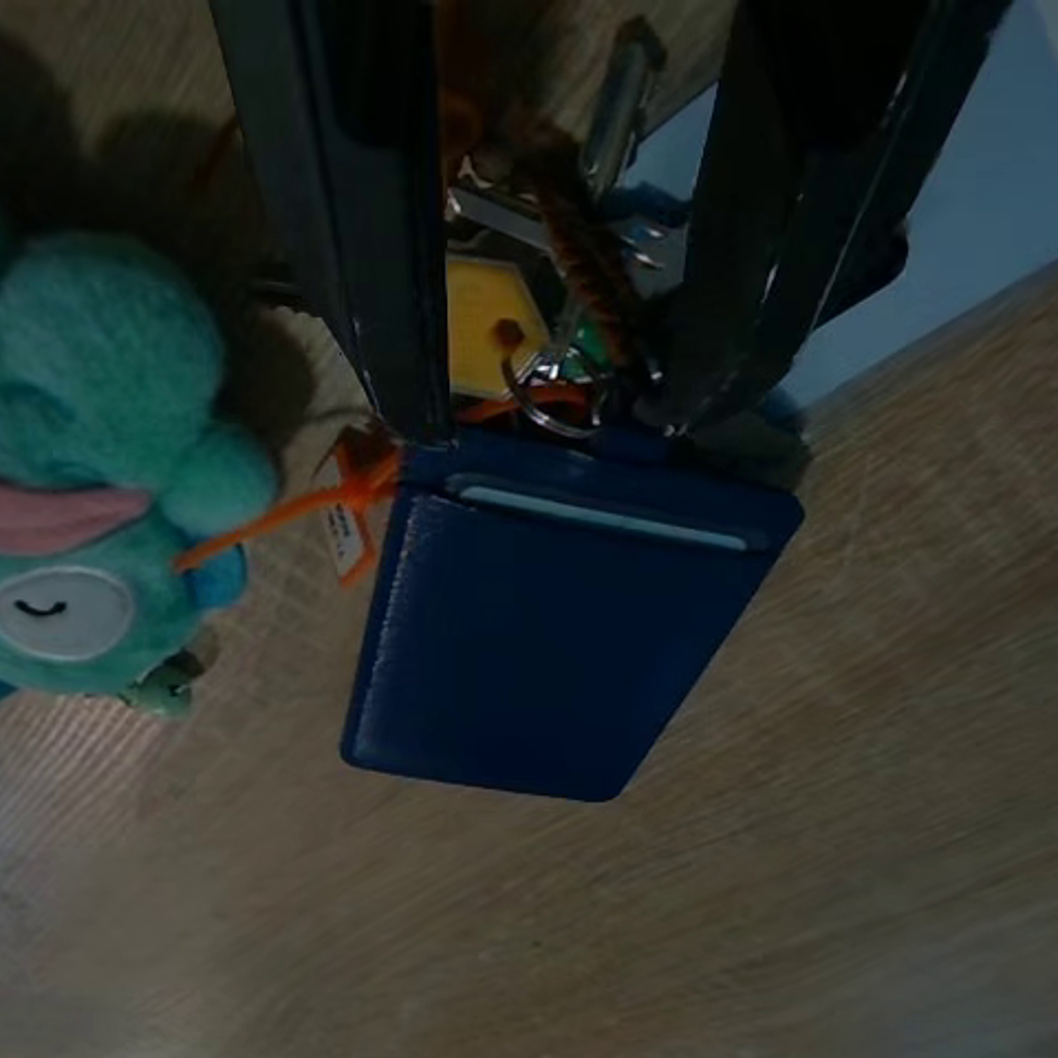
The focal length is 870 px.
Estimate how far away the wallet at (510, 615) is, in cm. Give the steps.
Actual size ~ 6.8 cm
Opposite edges: (374, 588), (714, 656)
Apparent size = sqrt((714 - 374)**2 + (656 - 588)**2) = 347 px
Distance from the camera = focal length * actual size / apparent size = 870 * 6.8 / 347 = 17.0 cm
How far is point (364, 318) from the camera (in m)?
0.081
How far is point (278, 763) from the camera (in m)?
0.223
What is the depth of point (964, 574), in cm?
16.1
